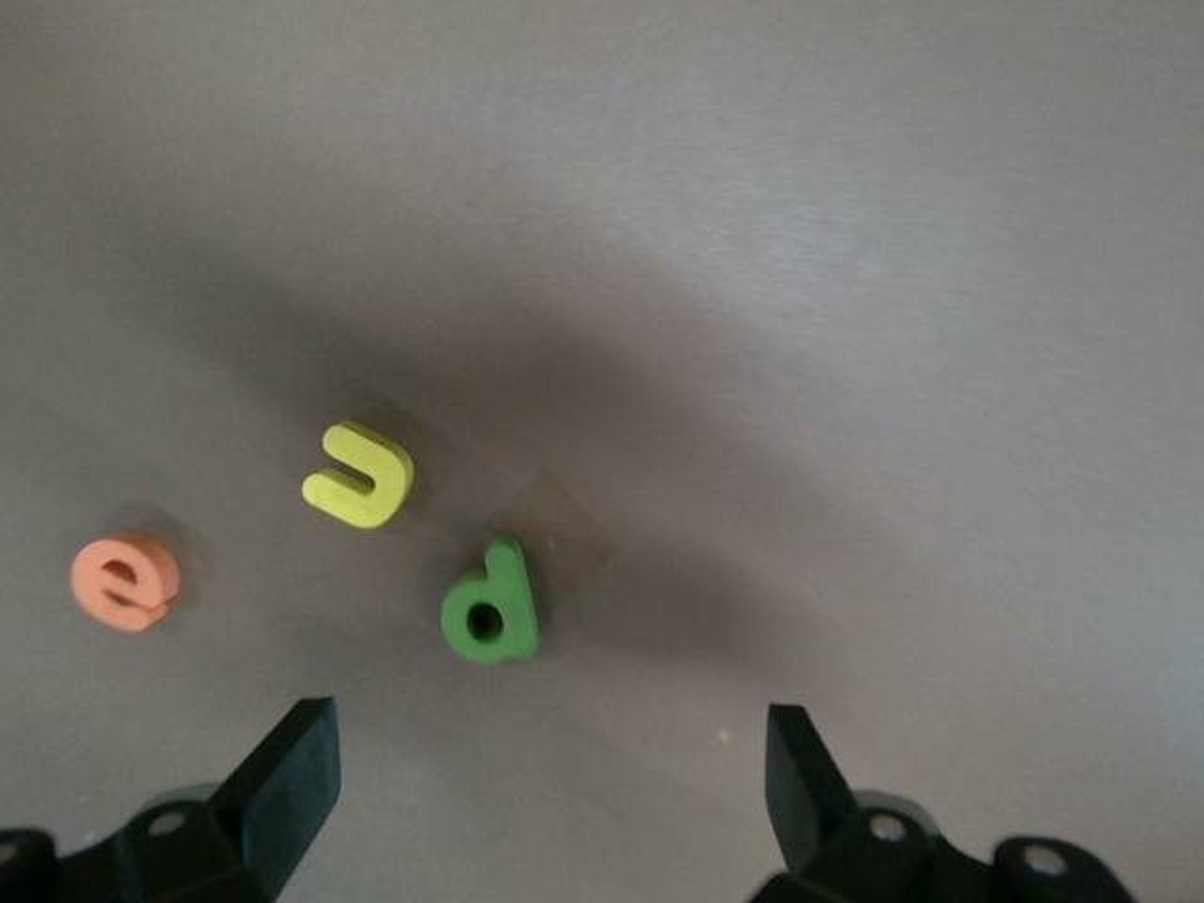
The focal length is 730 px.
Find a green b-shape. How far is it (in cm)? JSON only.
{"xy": [491, 625], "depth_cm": 20.2}
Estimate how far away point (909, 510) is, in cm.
19.1
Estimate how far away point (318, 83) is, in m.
0.17
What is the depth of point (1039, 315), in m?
0.18
